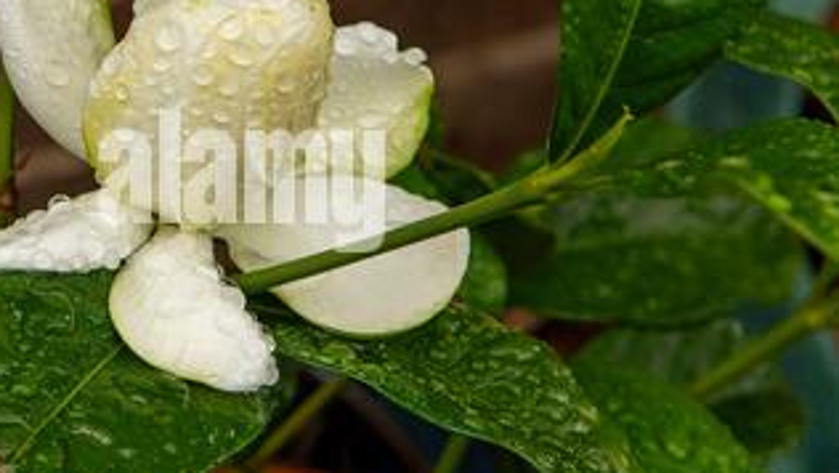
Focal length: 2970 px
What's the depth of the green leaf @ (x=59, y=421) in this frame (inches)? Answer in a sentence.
The estimated depth of the green leaf @ (x=59, y=421) from the camera is 15.0 in.
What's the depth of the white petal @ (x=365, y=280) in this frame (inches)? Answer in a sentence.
The estimated depth of the white petal @ (x=365, y=280) from the camera is 15.9 in.
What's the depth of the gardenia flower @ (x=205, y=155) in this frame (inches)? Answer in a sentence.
The estimated depth of the gardenia flower @ (x=205, y=155) from the camera is 15.6 in.
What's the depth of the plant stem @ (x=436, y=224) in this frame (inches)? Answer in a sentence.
The estimated depth of the plant stem @ (x=436, y=224) from the camera is 15.0 in.
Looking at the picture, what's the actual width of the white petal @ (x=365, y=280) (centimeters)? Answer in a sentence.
The white petal @ (x=365, y=280) is approximately 2.1 cm in width.
